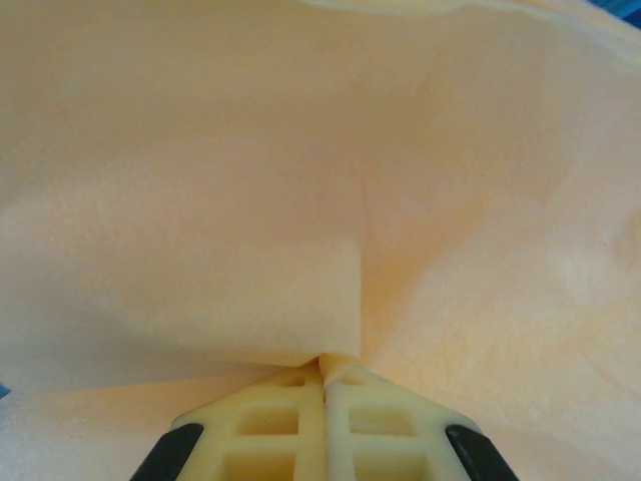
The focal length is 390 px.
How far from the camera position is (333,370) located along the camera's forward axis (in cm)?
8.4

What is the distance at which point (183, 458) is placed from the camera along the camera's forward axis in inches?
2.16

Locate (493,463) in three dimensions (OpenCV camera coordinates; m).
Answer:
(0.024, 0.031, 0.054)

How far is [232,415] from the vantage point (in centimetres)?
6.7

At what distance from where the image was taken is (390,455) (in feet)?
0.191

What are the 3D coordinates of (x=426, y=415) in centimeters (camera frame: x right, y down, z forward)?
(1.8, 3.0, 6.6)

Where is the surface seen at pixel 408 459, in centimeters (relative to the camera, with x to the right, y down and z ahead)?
(1.3, 3.3, 5.9)

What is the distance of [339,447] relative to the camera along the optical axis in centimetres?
5.8

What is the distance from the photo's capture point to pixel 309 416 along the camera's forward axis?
6.7 centimetres

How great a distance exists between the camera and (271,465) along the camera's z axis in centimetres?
5.9

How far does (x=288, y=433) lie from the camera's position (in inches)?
2.83

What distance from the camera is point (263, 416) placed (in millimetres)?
72
